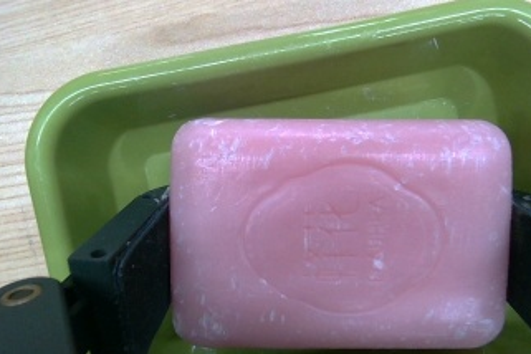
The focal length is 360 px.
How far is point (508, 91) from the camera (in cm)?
9.3
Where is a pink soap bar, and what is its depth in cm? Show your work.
Pixel: (341, 215)
Endpoints: (170, 232), (508, 235)
Apparent size = √((508 - 170)² + (235 - 232)²) = 338 px
Actual size ≈ 7.0 cm
Depth = focal length × actual size / apparent size = 360 × 7.0 / 338 = 7.5 cm
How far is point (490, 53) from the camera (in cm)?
8.8
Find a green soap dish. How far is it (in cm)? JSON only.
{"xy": [467, 60], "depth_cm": 9.4}
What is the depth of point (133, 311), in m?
0.066
